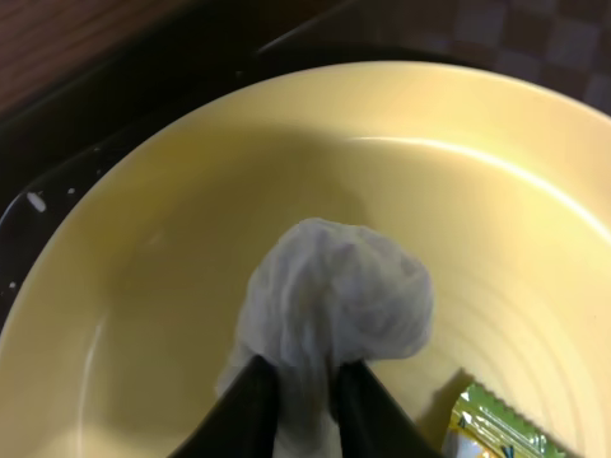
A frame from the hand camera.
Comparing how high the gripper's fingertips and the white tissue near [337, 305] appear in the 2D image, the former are lower.
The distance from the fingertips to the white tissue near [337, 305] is 2.0 centimetres.
